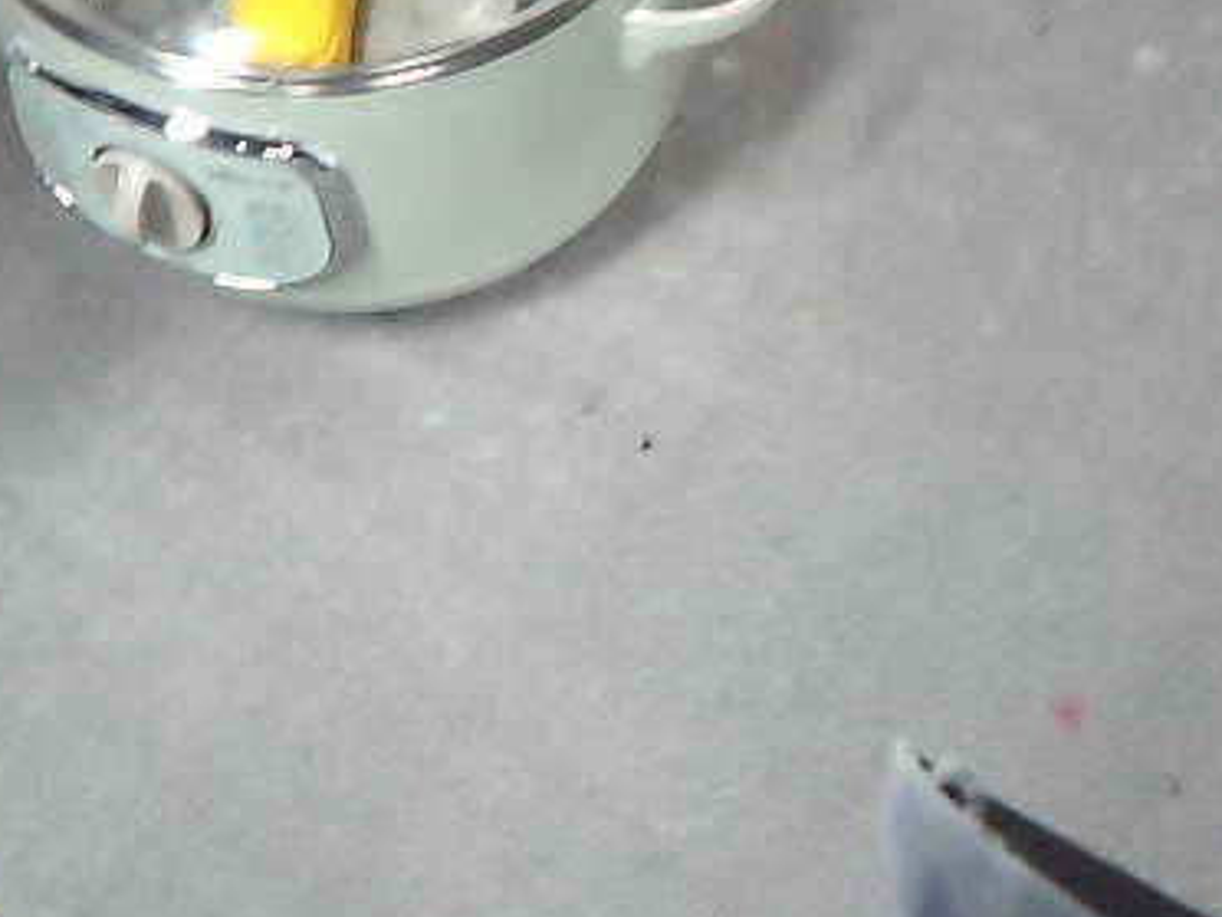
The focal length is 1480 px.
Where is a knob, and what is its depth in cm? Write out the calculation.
Pixel: (156, 211)
Edge pixels: (100, 179), (208, 233)
Apparent size = √((208 − 100)² + (233 − 179)²) = 121 px
Real size ≈ 3.7 cm
Distance = focal length × real size / apparent size = 1480 × 3.7 / 121 = 45.3 cm
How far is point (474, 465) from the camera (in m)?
0.510
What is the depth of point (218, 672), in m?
0.483
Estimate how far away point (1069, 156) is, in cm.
55.2
